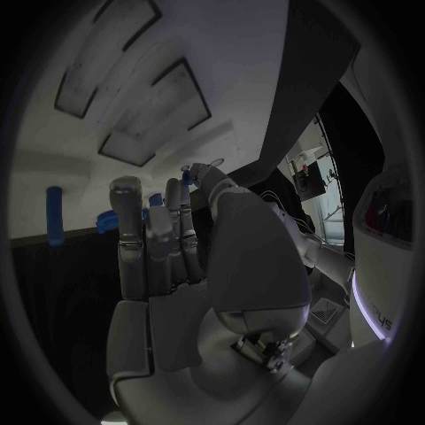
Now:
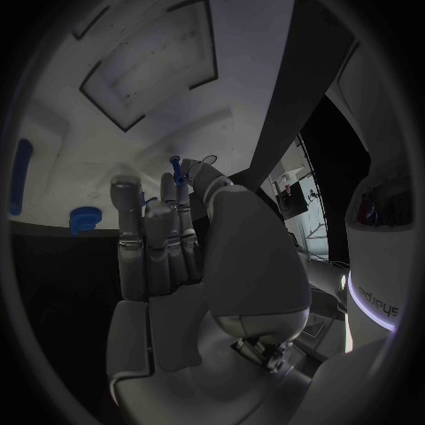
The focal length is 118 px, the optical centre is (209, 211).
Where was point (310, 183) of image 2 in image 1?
[328, 163]
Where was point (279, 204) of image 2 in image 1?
[296, 185]
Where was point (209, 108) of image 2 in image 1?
[210, 127]
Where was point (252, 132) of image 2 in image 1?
[257, 134]
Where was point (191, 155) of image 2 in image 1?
[200, 162]
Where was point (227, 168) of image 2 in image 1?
[236, 164]
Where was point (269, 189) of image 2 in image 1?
[286, 169]
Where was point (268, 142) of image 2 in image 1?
[275, 137]
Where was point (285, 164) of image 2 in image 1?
[302, 143]
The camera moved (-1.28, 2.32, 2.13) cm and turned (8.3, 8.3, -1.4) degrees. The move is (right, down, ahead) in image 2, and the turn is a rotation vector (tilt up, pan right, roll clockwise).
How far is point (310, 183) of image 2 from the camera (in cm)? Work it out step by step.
Same point in image 1: (328, 163)
Lens distortion: too large to triangulate
Depth ≈ 199.7 cm
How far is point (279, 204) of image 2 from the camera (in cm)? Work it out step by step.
Same point in image 1: (296, 185)
Lens distortion: too large to triangulate
Depth ≈ 149.6 cm
